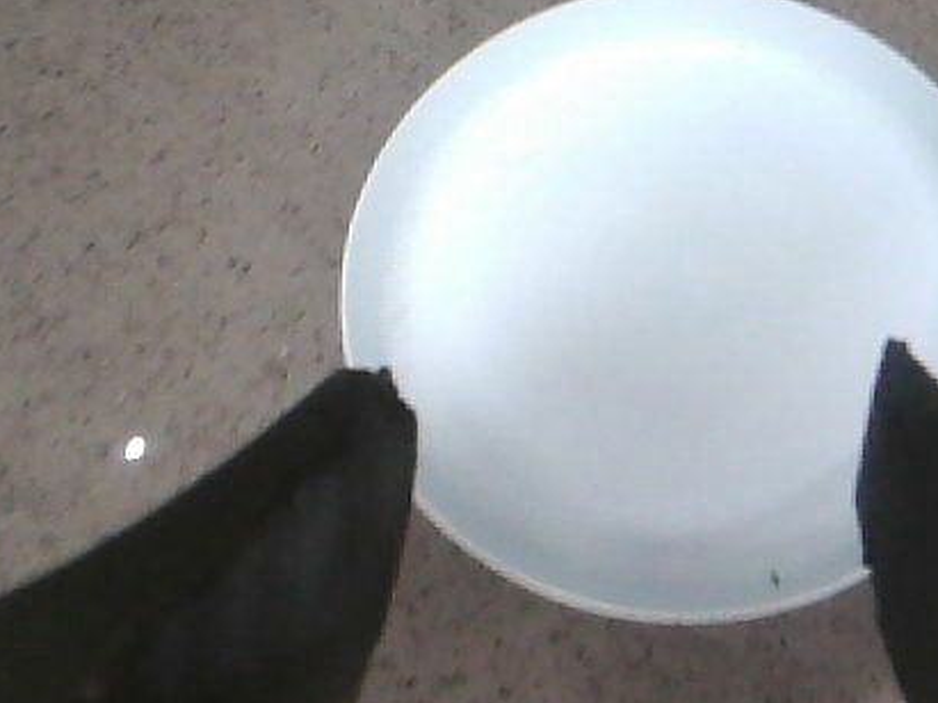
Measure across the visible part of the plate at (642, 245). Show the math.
Actual size ~ 18.0 cm
Edges: (454, 541), (900, 58)
Size in the image = sqrt((900 - 454)**2 + (541 - 58)**2) = 657 px
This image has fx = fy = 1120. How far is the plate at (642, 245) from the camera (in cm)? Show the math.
Distance from the camera = focal length * actual size / size in the image = 1120 * 18.0 / 657 = 30.7 cm
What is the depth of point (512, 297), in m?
0.316
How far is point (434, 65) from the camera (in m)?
0.352
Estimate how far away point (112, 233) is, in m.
0.332
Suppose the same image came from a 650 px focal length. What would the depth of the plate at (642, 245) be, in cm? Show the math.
Distance from the camera = focal length * actual size / size in the image = 650 * 18.0 / 657 = 17.8 cm
